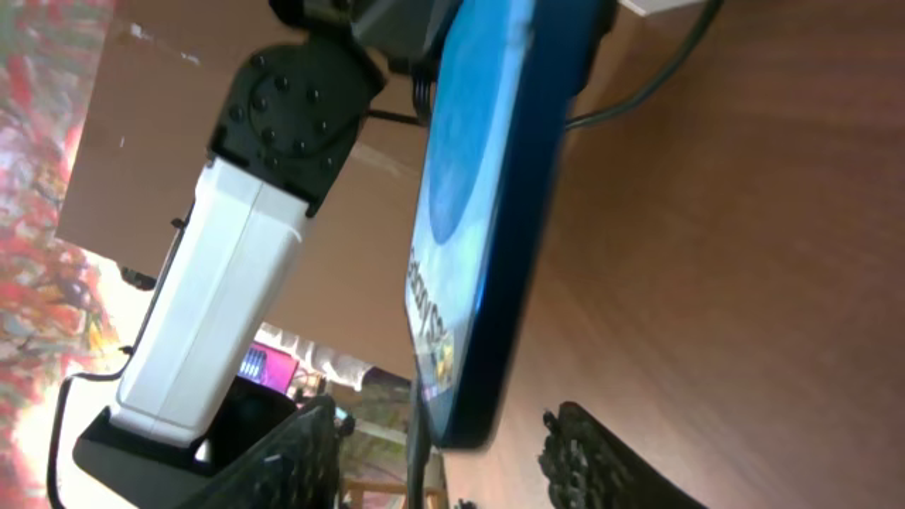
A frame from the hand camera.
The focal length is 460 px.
In the end effector's own frame, reaching the phone at pixel column 463, row 296 takes a move of 3 millimetres right, 36 millimetres up and 11 millimetres back.
